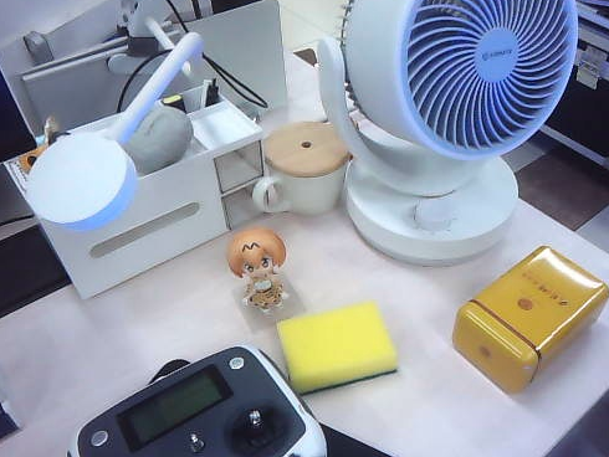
The estimated width of the sponge is 10 cm.
In camera coordinates, the sponge has a depth of 53 cm.
The Euclidean distance from the controller at pixel column 192, row 438 to the sponge at pixel column 337, row 347 measures 15 cm.
